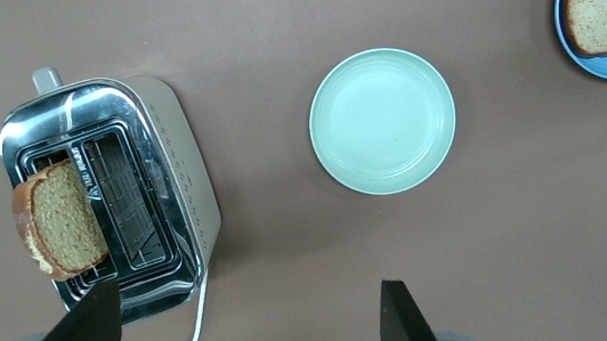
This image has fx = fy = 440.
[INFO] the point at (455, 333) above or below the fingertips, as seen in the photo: below
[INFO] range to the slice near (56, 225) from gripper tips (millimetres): 315
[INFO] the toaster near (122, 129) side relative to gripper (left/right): left
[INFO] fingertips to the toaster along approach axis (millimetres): 267
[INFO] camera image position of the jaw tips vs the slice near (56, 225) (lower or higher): lower
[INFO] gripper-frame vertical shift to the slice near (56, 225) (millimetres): down by 55
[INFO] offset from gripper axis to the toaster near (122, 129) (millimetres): left by 142 and up by 32
